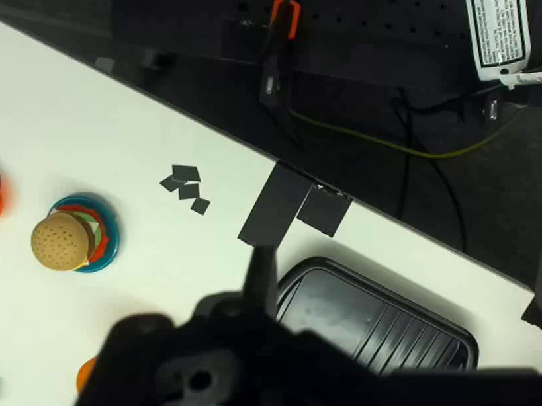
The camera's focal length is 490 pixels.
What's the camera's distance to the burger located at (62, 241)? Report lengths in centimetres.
57.1
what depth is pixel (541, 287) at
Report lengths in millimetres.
149
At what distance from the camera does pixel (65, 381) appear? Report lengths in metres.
0.689
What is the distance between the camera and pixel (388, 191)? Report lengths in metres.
1.333
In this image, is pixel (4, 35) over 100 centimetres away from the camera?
Nope
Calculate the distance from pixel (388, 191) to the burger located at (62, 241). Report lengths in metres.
0.950
